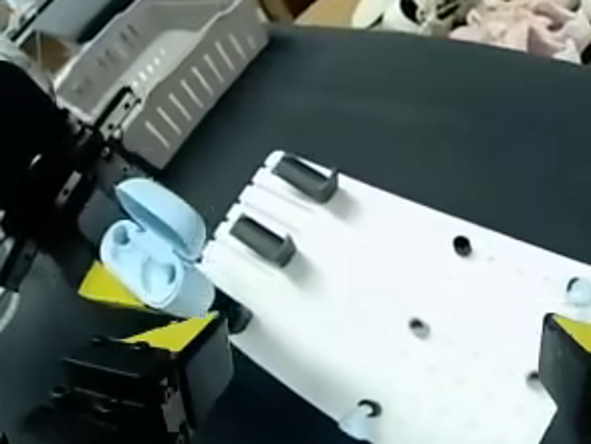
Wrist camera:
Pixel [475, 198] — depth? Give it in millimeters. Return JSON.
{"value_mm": 284}
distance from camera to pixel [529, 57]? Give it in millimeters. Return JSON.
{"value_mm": 316}
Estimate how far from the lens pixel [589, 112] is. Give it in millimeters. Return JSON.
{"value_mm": 265}
